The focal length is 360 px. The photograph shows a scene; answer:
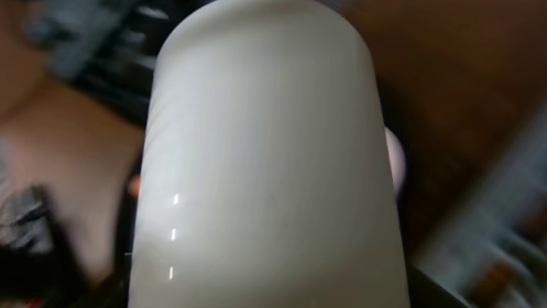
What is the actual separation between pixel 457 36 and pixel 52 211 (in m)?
0.587

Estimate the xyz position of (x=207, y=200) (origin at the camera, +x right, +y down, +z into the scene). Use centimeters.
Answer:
(-1.3, 0.9, 7.3)

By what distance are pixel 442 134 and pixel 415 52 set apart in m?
0.108

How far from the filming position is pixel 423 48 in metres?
0.388

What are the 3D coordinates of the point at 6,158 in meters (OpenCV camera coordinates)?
(-0.523, 0.010, 0.685)

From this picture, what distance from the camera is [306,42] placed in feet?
0.292

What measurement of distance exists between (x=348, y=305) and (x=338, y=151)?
1.24 inches

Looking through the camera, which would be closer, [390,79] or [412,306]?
[412,306]

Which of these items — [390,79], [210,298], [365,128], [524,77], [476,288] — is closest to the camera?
[210,298]

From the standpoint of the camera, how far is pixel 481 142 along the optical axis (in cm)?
31.7

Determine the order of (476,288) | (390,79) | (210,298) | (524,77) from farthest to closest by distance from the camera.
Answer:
(390,79)
(524,77)
(476,288)
(210,298)

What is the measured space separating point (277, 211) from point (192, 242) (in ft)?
0.059

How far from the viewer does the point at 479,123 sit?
1.068ft

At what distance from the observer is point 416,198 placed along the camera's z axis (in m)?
0.319

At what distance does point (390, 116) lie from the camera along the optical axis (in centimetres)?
36.8

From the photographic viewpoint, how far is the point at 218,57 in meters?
0.085

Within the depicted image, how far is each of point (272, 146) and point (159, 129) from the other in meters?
0.030

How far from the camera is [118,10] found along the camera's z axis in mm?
170

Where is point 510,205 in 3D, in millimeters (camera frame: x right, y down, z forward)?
(179, 39, 271)

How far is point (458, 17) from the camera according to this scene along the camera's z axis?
0.387m

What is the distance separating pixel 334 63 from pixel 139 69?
0.121 meters

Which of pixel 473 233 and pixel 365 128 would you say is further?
pixel 473 233

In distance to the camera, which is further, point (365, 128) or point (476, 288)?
point (476, 288)
